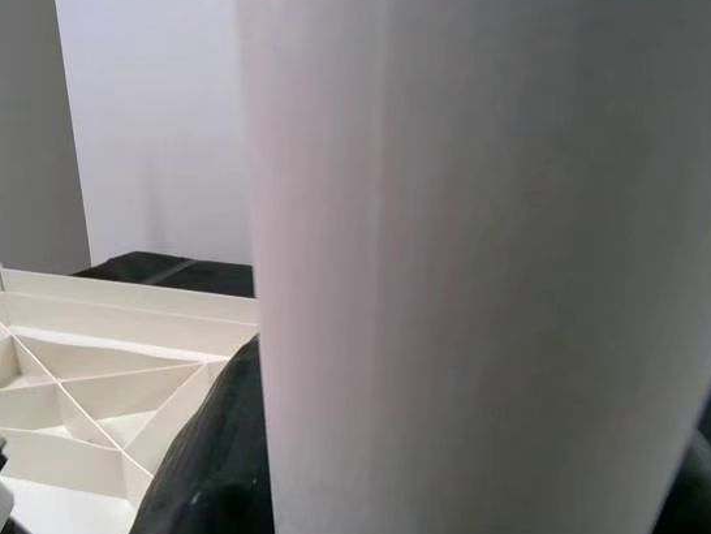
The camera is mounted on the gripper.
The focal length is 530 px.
Input: Less than 500 mm from the camera: is that where pixel x=162, y=262 is?
Output: No.
Input: Give a pixel on a leg, and its distance along the optical axis in millimetres.
Output: x=482, y=284, 49 mm
Input: For this image, determine the depth of pixel x=254, y=436.
Output: 64 mm.
